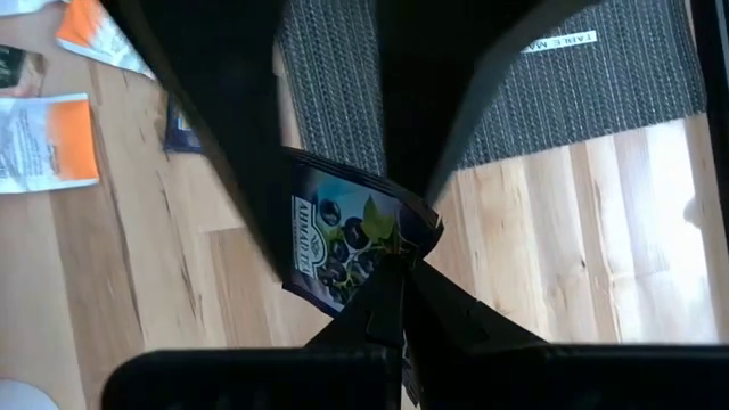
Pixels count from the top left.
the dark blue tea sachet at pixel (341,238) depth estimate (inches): 5
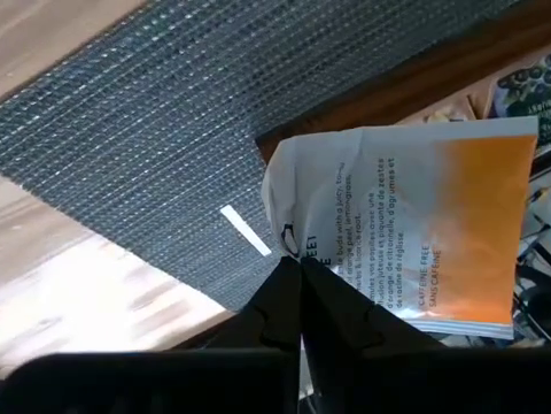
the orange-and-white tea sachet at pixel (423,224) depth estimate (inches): 4
